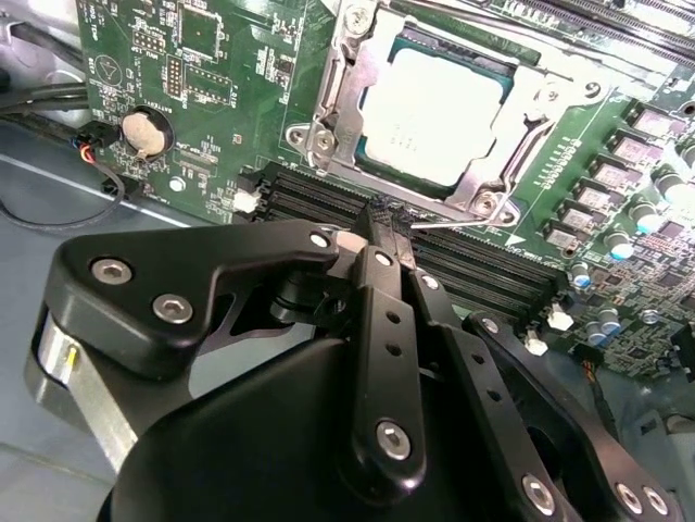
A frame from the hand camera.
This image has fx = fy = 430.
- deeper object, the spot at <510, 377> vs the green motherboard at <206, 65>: the green motherboard at <206, 65>
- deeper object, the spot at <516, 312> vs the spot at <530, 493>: the spot at <516, 312>
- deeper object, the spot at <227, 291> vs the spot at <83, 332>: the spot at <227, 291>
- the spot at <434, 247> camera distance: 0.196 m
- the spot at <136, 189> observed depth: 0.214 m
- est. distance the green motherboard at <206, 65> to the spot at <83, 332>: 0.135 m
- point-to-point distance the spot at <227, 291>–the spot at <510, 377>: 0.071 m
